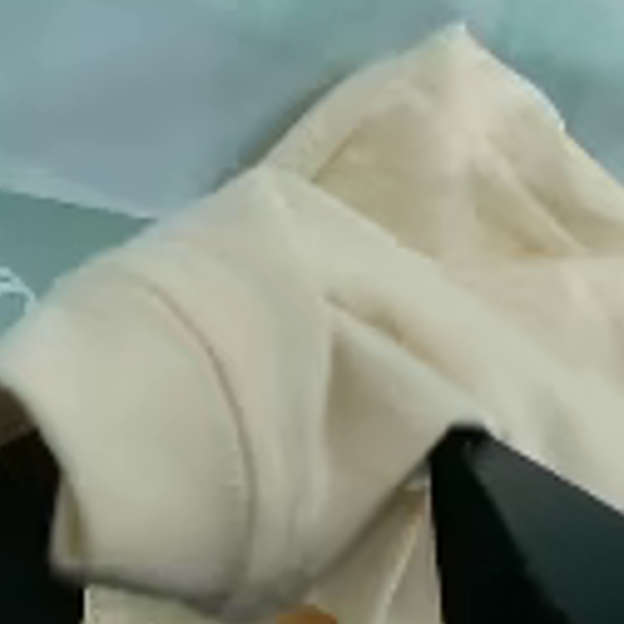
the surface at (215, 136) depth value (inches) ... 10.1
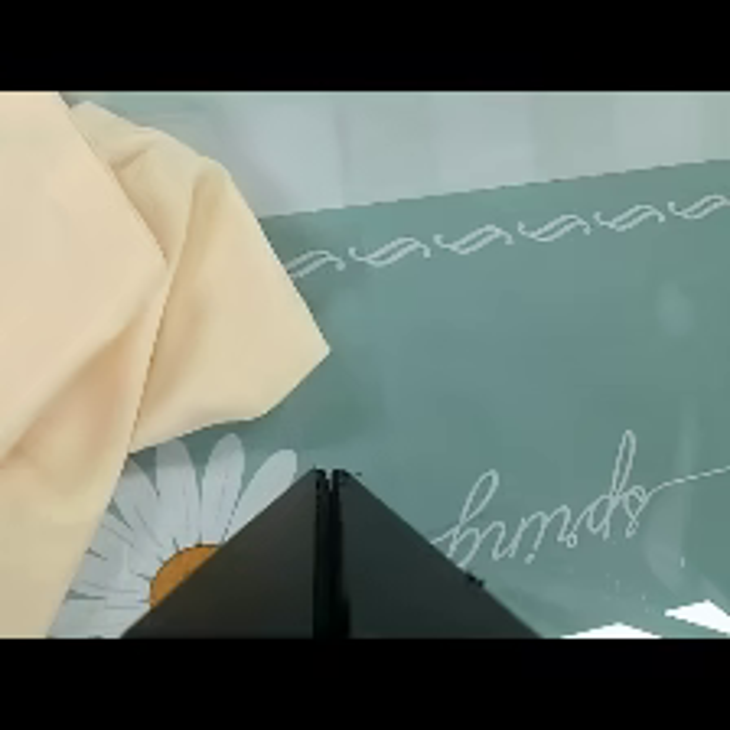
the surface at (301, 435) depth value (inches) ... 11.7
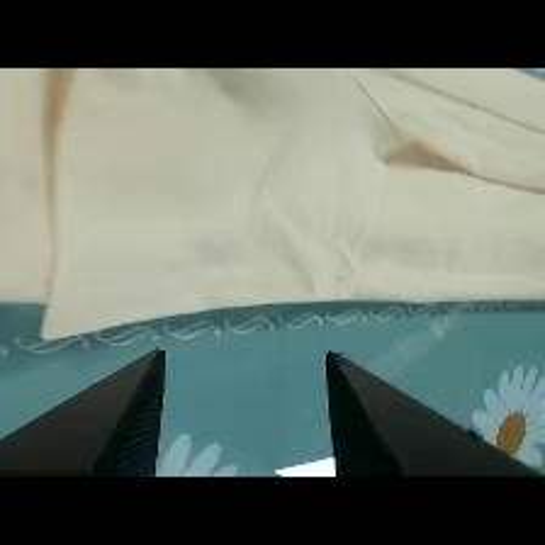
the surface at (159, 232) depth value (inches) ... 11.5
